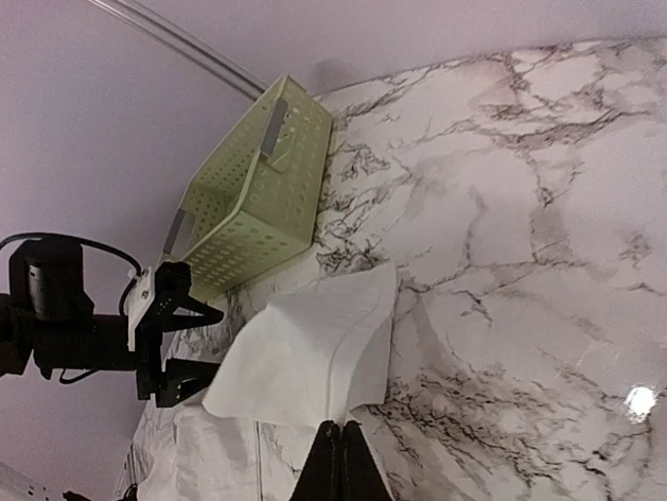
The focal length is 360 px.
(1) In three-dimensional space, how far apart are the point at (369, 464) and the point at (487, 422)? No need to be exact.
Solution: 11 cm.
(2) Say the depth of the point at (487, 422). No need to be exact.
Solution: 15 cm.
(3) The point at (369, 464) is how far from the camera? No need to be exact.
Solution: 7 cm.
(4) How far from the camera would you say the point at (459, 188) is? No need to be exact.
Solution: 23 cm.
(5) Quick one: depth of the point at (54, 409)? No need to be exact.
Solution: 51 cm.
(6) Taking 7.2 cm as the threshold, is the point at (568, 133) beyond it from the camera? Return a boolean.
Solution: True
